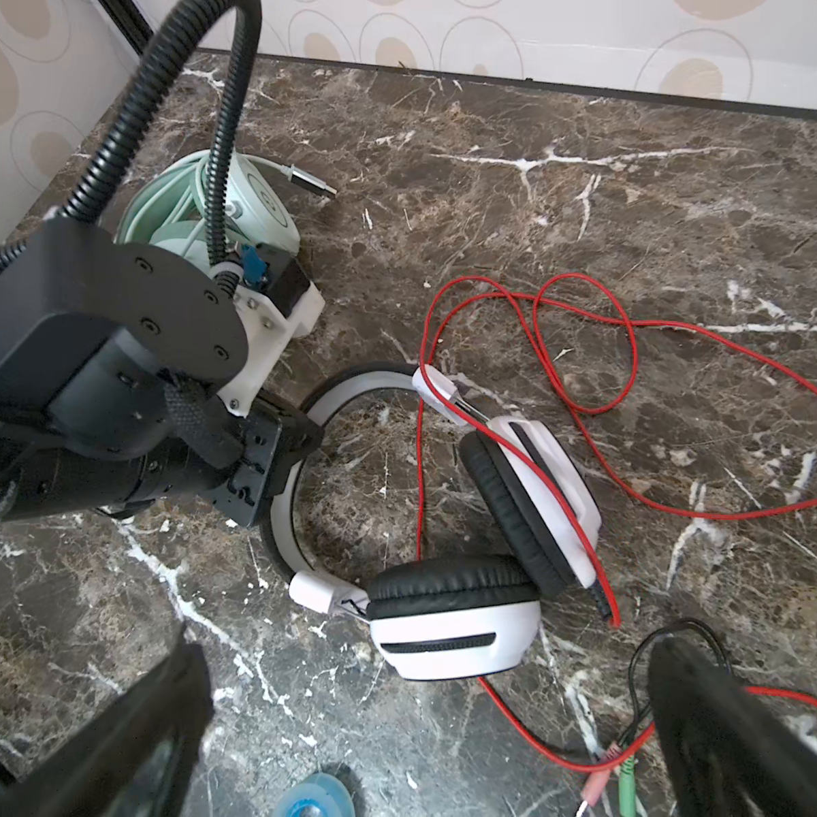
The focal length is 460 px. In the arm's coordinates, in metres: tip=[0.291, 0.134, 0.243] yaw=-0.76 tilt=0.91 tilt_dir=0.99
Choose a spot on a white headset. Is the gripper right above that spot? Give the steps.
White headset: at (451, 637)
Going straight down, the gripper lands at: (488, 640)
Gap right in the image ≈ -0.016 m
Gap up in the image ≈ 0.001 m
Image right, in the arm's axes = (cos(yaw), sin(yaw)) = (cos(-0.76), sin(-0.76)) = (0.725, -0.689)
Image up, in the arm's axes = (-sin(yaw), cos(yaw)) = (0.689, 0.725)
Move = gap right × image right + gap up × image up = -0.016 × (0.725, -0.689) + 0.001 × (0.689, 0.725) = (-0.011, 0.012) m
New position = tip + move = (0.291, 0.134) + (-0.011, 0.012) = (0.280, 0.146) m
Distance to move = √((-0.011)² + 0.012²) = 0.016 m
Lined up (within 0.02 m)? 0.016 < 0.02, so yes
